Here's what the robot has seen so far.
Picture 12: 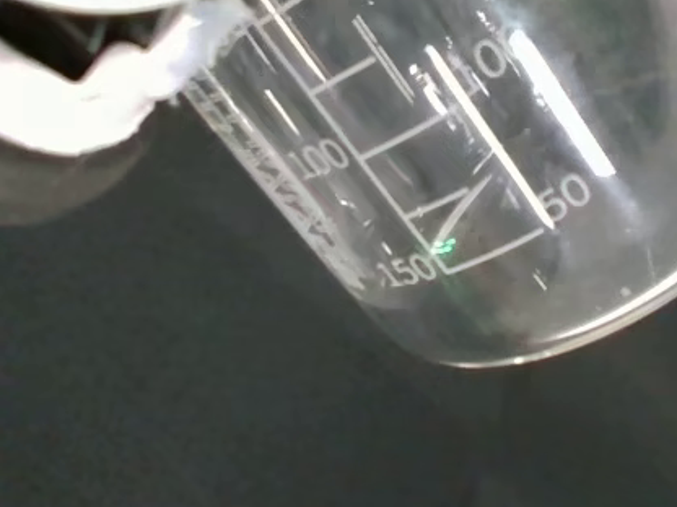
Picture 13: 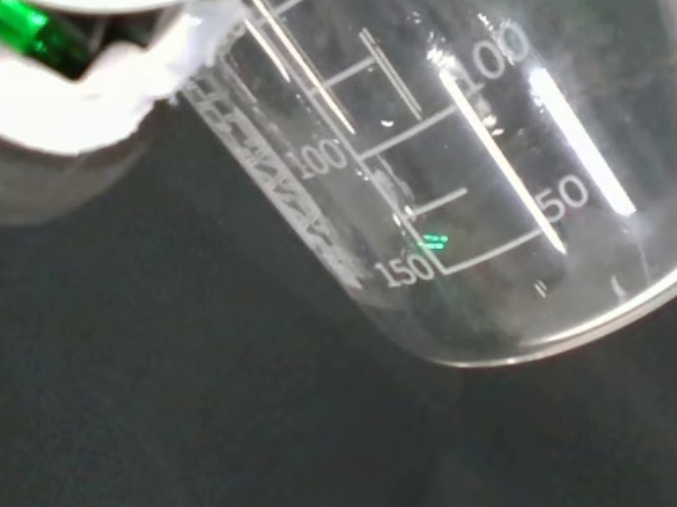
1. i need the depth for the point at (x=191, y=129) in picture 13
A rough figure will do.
0.27 m
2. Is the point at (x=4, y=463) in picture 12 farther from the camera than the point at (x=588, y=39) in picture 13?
Yes
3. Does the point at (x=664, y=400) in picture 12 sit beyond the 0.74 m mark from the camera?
No
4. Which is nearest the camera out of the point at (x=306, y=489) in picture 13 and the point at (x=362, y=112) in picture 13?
The point at (x=362, y=112) in picture 13
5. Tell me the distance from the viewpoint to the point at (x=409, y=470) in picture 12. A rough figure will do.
0.31 m
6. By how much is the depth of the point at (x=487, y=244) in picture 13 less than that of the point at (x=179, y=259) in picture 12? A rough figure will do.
0.10 m
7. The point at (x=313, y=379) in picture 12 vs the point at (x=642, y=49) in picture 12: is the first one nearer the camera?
No
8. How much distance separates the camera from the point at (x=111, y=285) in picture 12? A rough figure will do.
0.26 m
